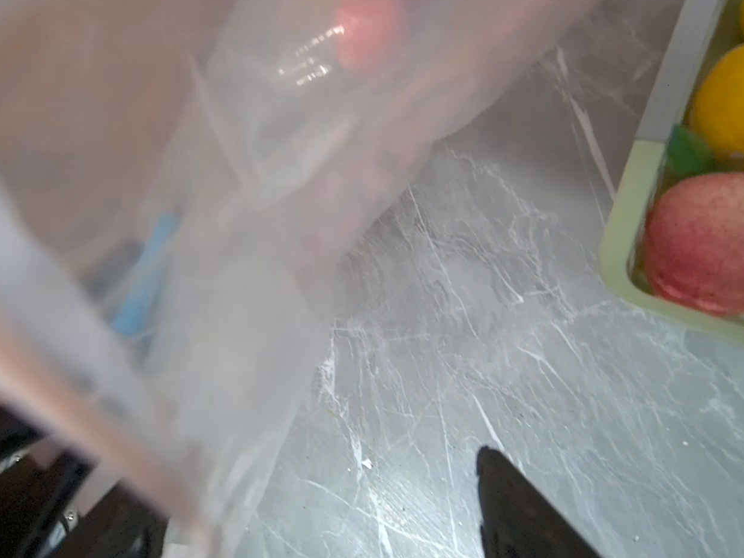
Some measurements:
Operator: Could you tell me how far to the left or right the pink peach near 740,237 is from the fingers (cm)? Answer in a sentence.
Robot: I'd say 17.2 cm right.
Operator: Is the pink peach near 740,237 beyond where the jaws end up after a 4 cm advance along their pointing direction? Yes or no?
Robot: Yes.
Operator: up or down in the picture so the gripper points at the pink peach near 740,237
Tell me briefly.
Robot: Up from the camera's view.
